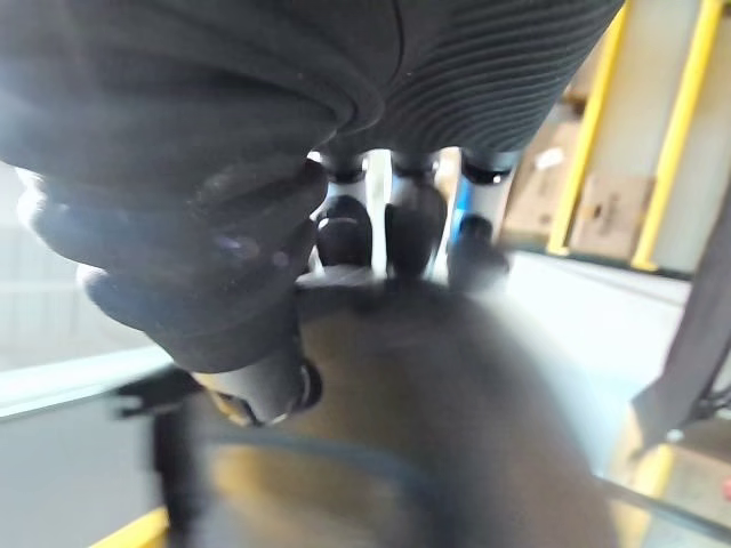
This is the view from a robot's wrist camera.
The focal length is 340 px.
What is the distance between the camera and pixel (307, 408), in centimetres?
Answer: 12.8 centimeters
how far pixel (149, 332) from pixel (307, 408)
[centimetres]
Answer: 6.8 centimeters
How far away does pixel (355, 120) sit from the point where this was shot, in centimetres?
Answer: 7.1 centimeters
